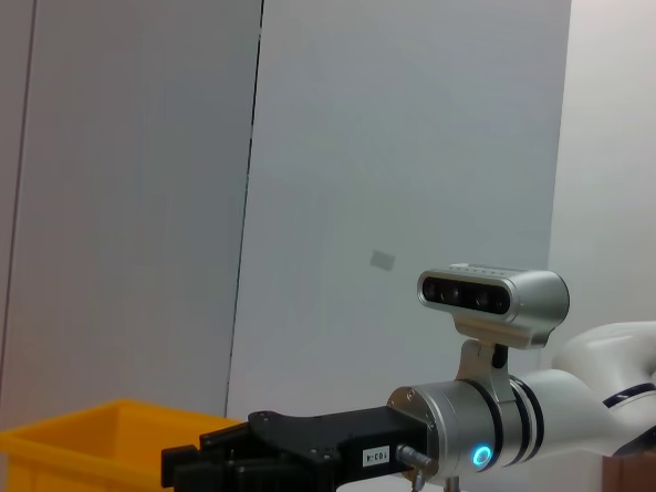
quick q: the spot at 644,103 under 0.86 m from the cam?
=> no
The yellow trash can seen at 80,458 and the spot at 587,299: distance?
=> That's roughly 2.01 m.
How far is the yellow trash can seen at 80,458 from where the picture was taken?
=> Somewhere near 0.44 m.
Which sits in front relative to the camera, the spot at 102,344 or the spot at 591,45?
=> That would be the spot at 102,344.
